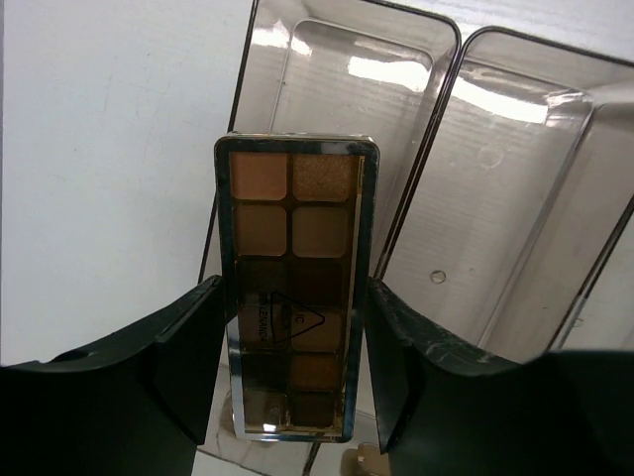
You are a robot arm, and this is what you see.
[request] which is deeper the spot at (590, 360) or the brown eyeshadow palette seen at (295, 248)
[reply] The brown eyeshadow palette seen at (295, 248)
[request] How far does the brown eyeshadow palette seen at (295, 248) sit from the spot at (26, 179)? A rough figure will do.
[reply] 0.22 m
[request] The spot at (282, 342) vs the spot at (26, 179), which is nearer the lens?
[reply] The spot at (282, 342)
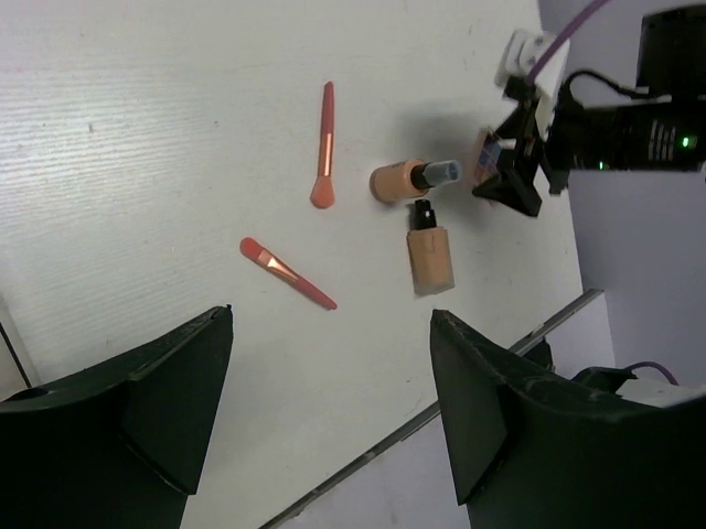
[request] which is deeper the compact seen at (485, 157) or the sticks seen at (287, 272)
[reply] The compact
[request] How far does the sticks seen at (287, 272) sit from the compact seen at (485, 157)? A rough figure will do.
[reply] 0.29 m
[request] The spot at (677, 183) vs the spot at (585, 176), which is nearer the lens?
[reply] The spot at (677, 183)
